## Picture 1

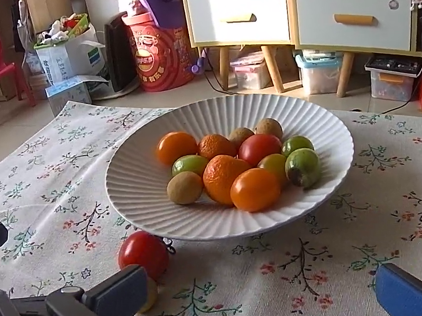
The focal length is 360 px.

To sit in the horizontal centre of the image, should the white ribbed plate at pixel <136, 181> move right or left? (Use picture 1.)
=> Right
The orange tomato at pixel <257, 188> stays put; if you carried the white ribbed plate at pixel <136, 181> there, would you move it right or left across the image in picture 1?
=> Right
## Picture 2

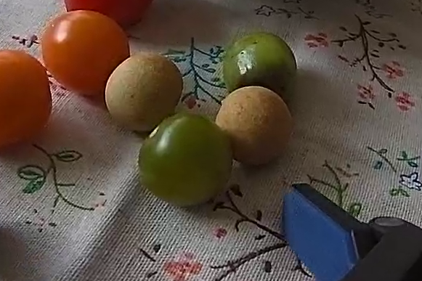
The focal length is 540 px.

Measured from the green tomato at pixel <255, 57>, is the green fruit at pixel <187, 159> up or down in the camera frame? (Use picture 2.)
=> Down
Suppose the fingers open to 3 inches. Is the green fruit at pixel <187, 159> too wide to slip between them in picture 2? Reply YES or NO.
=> NO
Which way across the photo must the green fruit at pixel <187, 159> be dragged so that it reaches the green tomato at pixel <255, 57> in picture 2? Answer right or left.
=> Right
